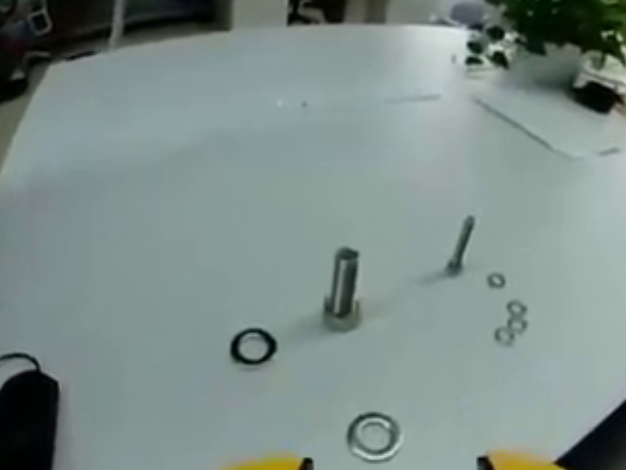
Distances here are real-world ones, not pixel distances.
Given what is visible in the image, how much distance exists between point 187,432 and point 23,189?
0.424m

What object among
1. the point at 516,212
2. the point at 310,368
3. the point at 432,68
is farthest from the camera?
the point at 432,68

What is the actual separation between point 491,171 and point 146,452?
51.6cm

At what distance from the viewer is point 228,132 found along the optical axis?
596 millimetres

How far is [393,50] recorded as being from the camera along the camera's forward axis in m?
0.992

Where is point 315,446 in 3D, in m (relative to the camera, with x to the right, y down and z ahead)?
(-0.002, 0.137, 0.261)

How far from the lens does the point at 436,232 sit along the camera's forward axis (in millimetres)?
436

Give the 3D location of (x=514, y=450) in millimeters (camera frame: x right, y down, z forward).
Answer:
(136, 150, 251)

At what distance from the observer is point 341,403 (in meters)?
0.286

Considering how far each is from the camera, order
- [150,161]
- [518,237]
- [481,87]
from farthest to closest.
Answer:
[481,87] > [150,161] > [518,237]

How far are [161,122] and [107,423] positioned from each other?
47.9 centimetres

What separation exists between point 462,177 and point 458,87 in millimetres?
379

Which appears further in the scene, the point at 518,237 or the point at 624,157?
the point at 624,157

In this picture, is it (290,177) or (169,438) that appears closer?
(169,438)

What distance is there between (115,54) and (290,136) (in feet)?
2.238

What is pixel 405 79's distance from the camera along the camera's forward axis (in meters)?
0.822

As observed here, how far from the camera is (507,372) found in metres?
0.304

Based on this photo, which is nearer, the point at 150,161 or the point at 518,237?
the point at 518,237

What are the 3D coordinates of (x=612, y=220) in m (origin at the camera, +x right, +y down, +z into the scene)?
(0.397, -0.026, 0.481)

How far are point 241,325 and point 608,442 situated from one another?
0.311m

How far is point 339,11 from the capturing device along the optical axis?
350.6 centimetres

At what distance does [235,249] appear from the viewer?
1.338 feet

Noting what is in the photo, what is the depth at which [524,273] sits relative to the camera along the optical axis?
0.392m
